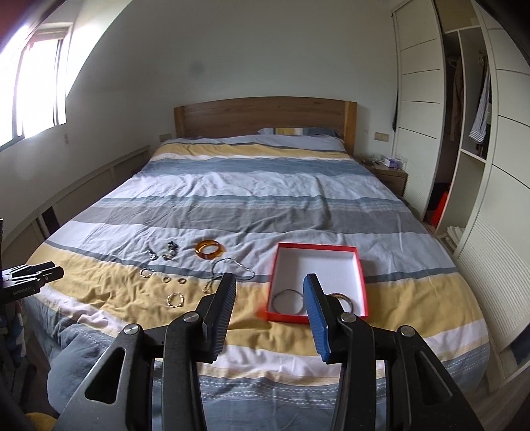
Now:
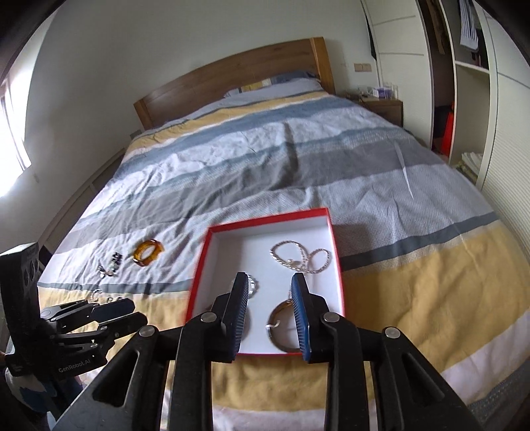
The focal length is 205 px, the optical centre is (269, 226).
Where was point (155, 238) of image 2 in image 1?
[215, 240]
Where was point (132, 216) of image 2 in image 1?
[184, 216]
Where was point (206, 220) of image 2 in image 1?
[266, 238]
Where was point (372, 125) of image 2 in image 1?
[382, 197]
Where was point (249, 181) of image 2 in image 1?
[296, 218]
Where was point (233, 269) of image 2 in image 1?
[293, 273]
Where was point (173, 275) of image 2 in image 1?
[242, 271]
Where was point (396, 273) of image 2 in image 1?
[389, 289]
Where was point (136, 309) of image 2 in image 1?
[205, 290]
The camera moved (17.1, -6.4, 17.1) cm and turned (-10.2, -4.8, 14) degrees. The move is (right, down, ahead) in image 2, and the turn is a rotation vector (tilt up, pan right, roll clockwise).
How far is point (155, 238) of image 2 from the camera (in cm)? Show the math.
Same point in image 1: (215, 240)
Lens distortion: too large to triangulate
Depth ≈ 44.7 cm
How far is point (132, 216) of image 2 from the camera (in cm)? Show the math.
Same point in image 1: (184, 216)
Lens distortion: too large to triangulate
Depth ≈ 56.0 cm
